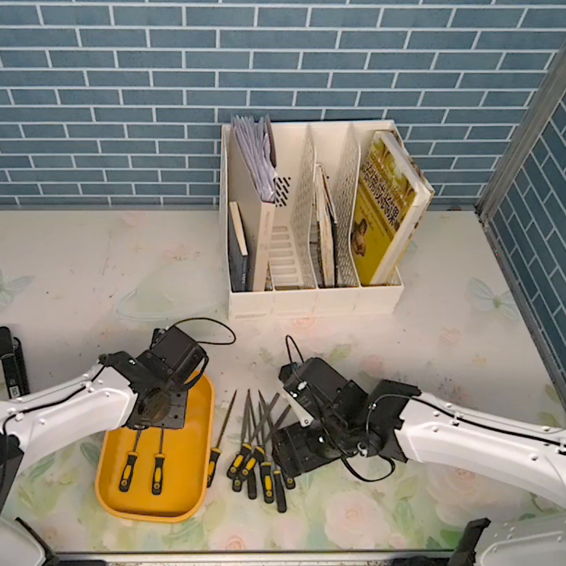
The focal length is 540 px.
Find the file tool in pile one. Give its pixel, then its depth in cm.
(246, 452), 86.7 cm
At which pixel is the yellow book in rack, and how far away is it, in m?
(394, 196), 0.938 m
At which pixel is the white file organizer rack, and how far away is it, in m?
(313, 212), 0.932 m
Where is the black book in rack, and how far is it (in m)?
(241, 265), 0.933 m
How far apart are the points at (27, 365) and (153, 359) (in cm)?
38.3
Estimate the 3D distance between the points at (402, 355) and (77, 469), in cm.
61.3
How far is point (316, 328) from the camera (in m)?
1.035
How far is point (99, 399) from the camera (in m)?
0.581
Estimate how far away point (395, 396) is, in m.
0.615
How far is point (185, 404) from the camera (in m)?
0.810
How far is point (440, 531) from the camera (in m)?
0.806
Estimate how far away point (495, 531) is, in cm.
64.6
